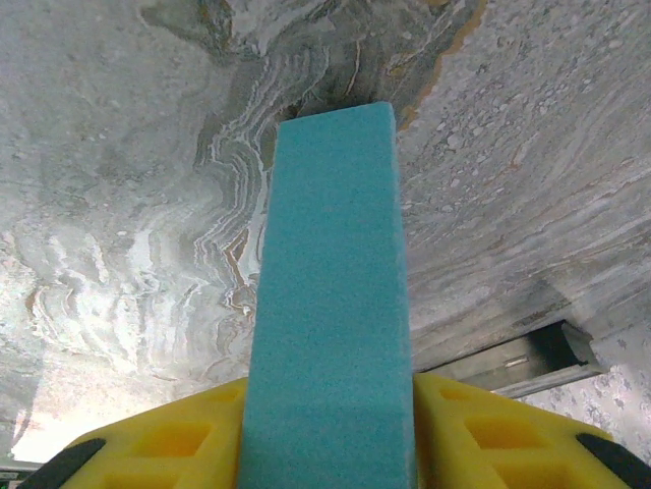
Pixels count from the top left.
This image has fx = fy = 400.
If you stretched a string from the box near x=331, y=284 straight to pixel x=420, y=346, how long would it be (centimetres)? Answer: 29.4 centimeters.
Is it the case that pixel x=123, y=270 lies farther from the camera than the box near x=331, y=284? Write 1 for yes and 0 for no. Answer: 1
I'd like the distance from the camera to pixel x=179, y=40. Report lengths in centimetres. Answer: 7.8 centimeters.
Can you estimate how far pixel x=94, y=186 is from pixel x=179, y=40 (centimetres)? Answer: 5.1 centimeters.
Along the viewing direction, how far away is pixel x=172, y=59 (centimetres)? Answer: 8.1 centimeters.
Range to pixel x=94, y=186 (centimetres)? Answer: 10.6 centimeters.
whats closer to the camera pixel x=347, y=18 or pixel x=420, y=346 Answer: Pixel x=347, y=18.
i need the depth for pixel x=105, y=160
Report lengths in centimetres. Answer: 10.0 centimeters.
